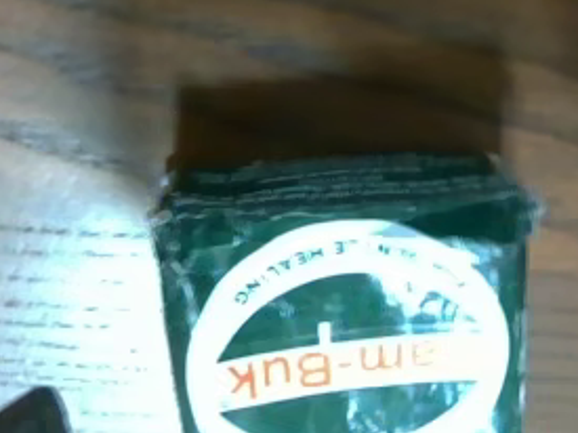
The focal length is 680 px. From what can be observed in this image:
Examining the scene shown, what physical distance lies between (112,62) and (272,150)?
0.033 metres

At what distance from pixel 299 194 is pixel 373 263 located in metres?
0.017

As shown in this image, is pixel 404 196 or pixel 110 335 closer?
pixel 404 196

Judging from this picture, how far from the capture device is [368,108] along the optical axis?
128 millimetres

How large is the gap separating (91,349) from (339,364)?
0.193 ft

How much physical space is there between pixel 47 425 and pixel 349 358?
1.77 inches

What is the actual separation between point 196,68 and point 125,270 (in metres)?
0.043

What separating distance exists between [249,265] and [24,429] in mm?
38

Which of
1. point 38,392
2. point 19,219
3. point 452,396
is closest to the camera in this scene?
point 38,392

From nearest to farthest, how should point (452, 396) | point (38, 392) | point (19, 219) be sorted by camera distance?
point (38, 392)
point (452, 396)
point (19, 219)

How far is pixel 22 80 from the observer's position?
12.5 cm

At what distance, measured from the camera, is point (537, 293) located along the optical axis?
14.4 cm

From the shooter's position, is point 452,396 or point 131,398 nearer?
point 452,396

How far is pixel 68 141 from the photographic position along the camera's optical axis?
0.423 feet

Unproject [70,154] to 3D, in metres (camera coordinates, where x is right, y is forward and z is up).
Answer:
(-0.040, 0.130, 0.012)

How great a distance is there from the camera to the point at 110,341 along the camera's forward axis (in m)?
0.144

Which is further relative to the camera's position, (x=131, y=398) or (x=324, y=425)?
(x=131, y=398)

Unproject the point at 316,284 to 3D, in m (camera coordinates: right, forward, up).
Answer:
(0.004, 0.107, -0.011)

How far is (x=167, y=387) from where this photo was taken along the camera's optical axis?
14.8cm

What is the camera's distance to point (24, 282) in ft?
0.453

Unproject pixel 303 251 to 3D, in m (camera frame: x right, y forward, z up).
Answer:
(0.002, 0.106, -0.005)

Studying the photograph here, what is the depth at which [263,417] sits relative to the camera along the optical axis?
4.46 inches

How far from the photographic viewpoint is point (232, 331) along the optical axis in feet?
0.359
